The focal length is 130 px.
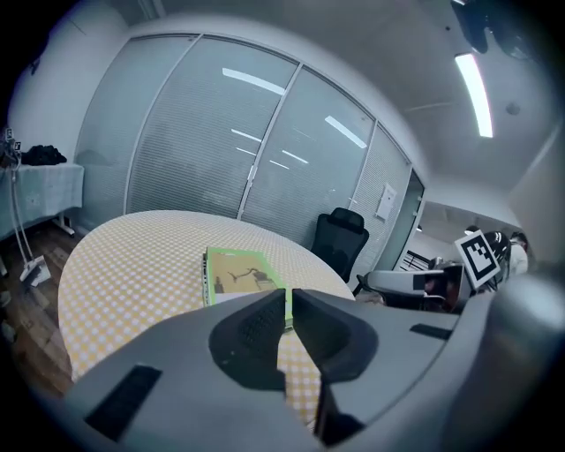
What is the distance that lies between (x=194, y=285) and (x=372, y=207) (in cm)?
193.7

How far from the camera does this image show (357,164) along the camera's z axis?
132.4cm

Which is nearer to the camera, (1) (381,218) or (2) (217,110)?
(2) (217,110)

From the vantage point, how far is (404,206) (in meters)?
2.283

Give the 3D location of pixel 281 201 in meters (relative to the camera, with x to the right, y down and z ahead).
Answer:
(-0.026, -0.220, 1.196)

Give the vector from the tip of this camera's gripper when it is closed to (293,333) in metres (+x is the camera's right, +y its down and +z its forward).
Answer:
(0.012, 0.173, 0.125)

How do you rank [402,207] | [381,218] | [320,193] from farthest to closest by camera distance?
[402,207] → [381,218] → [320,193]

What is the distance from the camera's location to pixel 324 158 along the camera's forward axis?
3.913 ft

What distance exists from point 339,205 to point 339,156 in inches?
20.41

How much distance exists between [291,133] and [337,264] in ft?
4.175

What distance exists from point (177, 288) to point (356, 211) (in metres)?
1.711

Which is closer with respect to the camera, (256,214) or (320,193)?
(256,214)

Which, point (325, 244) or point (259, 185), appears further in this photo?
point (325, 244)

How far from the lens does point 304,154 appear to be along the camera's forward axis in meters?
1.127

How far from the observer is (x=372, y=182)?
1.461 metres

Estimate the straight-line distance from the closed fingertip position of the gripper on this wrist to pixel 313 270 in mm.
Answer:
501

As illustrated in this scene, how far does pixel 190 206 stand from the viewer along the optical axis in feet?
3.186

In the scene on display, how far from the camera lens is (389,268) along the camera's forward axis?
2.369 m

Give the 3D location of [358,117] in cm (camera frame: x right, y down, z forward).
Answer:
(85.8, -124.5, 116.1)

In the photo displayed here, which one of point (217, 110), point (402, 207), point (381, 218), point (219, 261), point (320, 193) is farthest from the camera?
point (402, 207)

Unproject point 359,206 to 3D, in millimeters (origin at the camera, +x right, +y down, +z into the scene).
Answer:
(922, -242, 1490)

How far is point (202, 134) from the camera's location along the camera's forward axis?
838mm

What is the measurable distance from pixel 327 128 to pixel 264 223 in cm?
112.4

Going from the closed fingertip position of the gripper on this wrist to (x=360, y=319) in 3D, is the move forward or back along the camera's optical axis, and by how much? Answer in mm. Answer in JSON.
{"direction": "back", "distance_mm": 54}

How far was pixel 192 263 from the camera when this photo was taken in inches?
12.78

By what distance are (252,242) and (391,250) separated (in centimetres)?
305.3

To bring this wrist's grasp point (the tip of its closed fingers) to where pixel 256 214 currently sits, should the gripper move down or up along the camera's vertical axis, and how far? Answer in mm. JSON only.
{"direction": "up", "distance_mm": 159}
